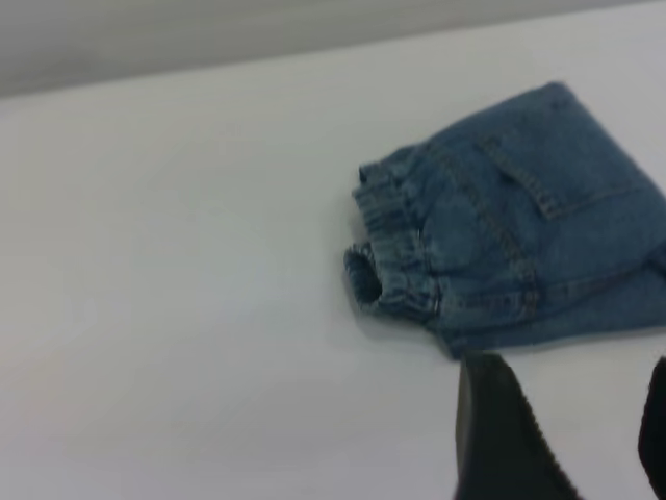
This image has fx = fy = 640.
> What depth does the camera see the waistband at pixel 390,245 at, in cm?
From the viewpoint of this photo, the waistband at pixel 390,245 is 54.5 cm away.
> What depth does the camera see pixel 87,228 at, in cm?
From the viewpoint of this photo, pixel 87,228 is 59.0 cm away.
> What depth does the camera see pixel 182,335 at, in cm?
From the viewpoint of this photo, pixel 182,335 is 52.3 cm away.
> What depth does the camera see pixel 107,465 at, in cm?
From the viewpoint of this photo, pixel 107,465 is 46.2 cm away.
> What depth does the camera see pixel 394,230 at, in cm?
From the viewpoint of this photo, pixel 394,230 is 54.7 cm away.
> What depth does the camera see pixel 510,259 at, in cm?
From the viewpoint of this photo, pixel 510,259 is 50.6 cm away.
